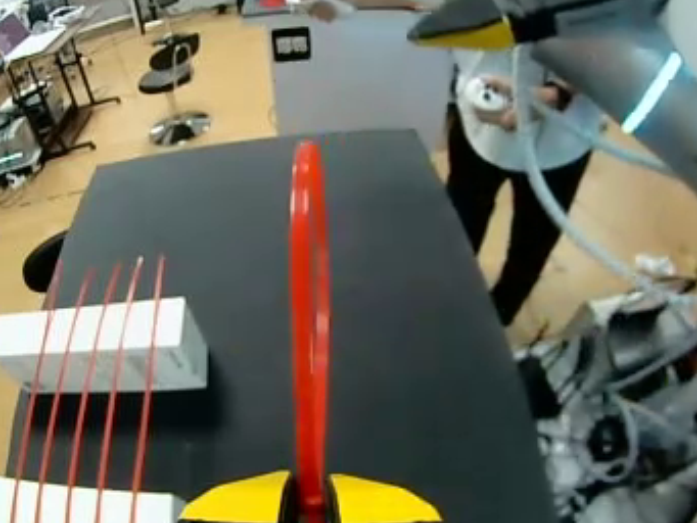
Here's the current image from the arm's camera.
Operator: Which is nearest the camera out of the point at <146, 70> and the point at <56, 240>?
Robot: The point at <56, 240> is closer to the camera.
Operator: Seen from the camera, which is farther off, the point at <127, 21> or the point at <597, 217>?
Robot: The point at <127, 21> is further away.
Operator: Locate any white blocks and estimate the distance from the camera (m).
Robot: <84, 340>, 0.41 metres
